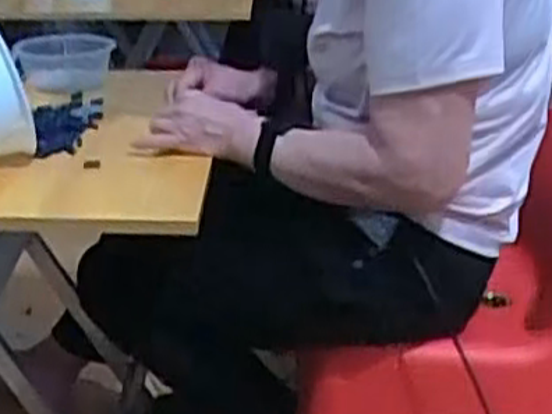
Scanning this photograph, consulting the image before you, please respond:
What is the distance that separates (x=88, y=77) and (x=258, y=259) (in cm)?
38.1

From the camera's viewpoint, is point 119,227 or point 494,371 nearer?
point 119,227

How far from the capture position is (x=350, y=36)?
0.983 metres

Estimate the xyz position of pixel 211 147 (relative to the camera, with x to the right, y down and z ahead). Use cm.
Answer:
(-7.1, -6.5, 106.1)

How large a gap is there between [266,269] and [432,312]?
0.196 m

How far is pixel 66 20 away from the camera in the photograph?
76.68 inches

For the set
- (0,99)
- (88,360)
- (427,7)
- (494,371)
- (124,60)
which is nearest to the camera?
(427,7)

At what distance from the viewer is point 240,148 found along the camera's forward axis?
3.453 ft

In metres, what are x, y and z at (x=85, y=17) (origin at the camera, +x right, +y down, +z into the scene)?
(-0.376, -0.374, 1.911)

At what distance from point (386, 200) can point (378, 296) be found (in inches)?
5.38

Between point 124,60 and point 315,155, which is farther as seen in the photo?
point 124,60

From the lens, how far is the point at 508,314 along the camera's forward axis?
1.245 metres

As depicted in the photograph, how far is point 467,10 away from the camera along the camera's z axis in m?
0.864

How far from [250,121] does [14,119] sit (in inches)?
10.05

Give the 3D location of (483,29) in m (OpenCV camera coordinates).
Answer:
(0.181, -0.155, 0.890)

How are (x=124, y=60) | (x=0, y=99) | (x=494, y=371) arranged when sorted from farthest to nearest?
(x=124, y=60) > (x=494, y=371) > (x=0, y=99)

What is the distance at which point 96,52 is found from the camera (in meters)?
1.254

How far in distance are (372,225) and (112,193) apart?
276mm

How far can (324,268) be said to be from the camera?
42.02 inches

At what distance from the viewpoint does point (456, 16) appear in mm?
870

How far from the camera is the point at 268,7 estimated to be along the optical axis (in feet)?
6.196

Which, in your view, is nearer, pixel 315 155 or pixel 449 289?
pixel 315 155

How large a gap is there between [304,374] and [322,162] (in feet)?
0.811
